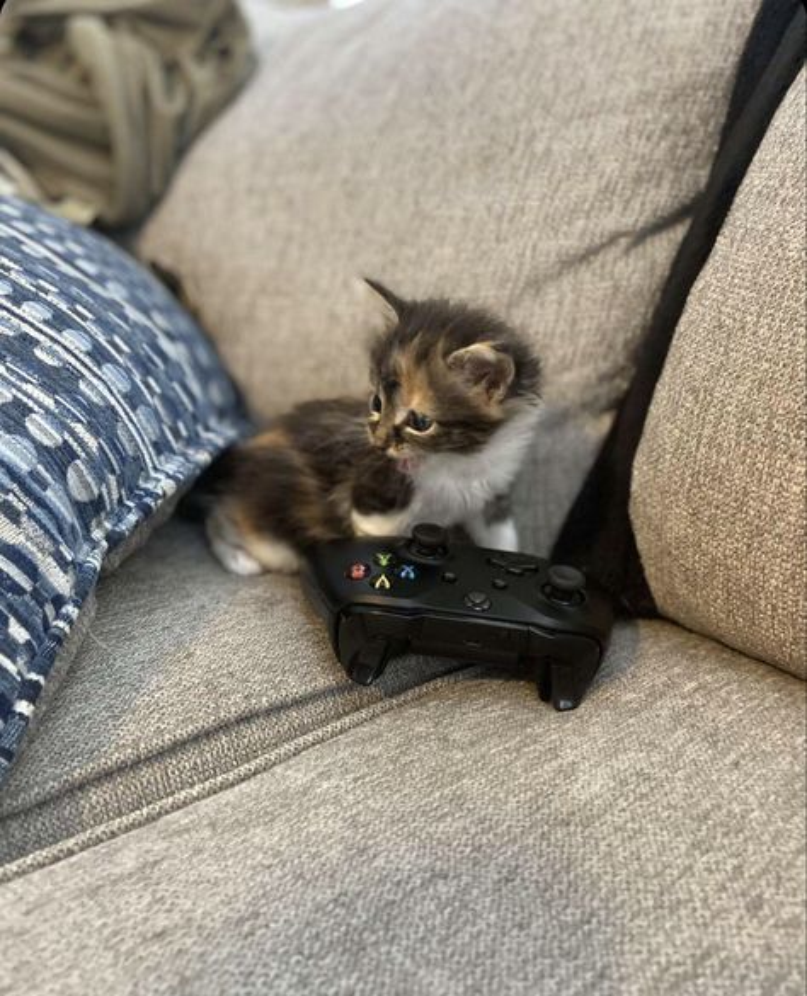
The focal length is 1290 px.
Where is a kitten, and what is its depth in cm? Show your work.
Location: (387, 445)
Edges: (213, 543), (537, 360)
Apparent size = √((537 - 213)² + (543 - 360)²) = 372 px
Real size ≈ 20.4 cm
Depth = focal length · real size / apparent size = 1290 · 20.4 / 372 = 70.7 cm
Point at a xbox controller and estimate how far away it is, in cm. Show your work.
Location: (460, 608)
Edges: (303, 578), (606, 639)
Apparent size = √((606 - 303)² + (639 - 578)²) = 309 px
Real size ≈ 14.5 cm
Depth = focal length · real size / apparent size = 1290 · 14.5 / 309 = 60.5 cm
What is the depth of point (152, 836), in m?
0.529
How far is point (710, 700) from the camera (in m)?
0.592
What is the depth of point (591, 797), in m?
0.545
